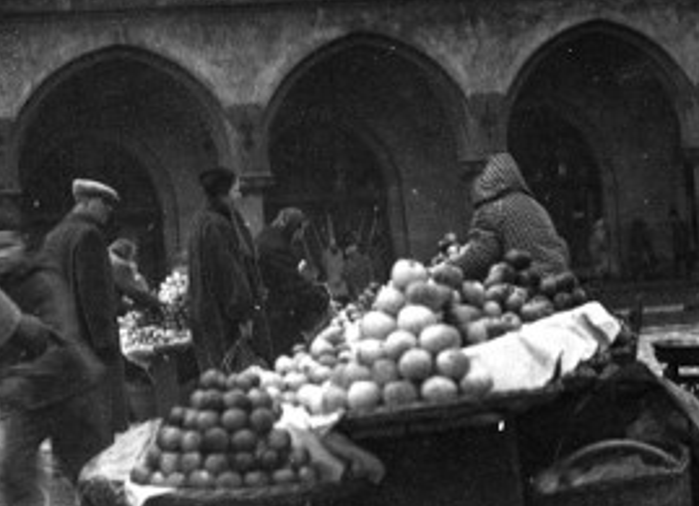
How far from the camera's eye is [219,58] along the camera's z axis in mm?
28600

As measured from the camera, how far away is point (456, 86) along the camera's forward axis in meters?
29.4

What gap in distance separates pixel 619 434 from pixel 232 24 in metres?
23.1

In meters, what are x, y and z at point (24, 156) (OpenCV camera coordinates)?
(-5.71, -1.69, 31.08)

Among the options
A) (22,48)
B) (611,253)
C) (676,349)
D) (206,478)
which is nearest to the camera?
(206,478)

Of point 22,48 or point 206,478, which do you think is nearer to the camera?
point 206,478

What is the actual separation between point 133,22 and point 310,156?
5617mm

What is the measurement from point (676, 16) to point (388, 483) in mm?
25987

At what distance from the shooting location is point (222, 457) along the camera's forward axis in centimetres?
505

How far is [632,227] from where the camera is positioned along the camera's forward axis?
33.3 meters

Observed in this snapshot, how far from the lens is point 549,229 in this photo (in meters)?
8.24

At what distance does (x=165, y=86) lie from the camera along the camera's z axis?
29663 millimetres

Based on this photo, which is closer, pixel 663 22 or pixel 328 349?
pixel 328 349

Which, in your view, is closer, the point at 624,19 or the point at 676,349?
the point at 676,349

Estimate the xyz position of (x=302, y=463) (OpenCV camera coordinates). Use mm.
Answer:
(-135, 612, 5081)

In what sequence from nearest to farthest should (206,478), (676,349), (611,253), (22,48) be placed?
(206,478) < (676,349) < (22,48) < (611,253)

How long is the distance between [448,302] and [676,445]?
1.08 m

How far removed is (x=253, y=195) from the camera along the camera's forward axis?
94.3 ft

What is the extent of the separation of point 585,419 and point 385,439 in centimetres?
122

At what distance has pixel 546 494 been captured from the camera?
5.56 metres

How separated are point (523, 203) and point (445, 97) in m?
21.5

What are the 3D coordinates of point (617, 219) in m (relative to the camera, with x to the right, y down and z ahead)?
(5.18, -0.66, 33.60)

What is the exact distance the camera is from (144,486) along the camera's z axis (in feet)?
16.9
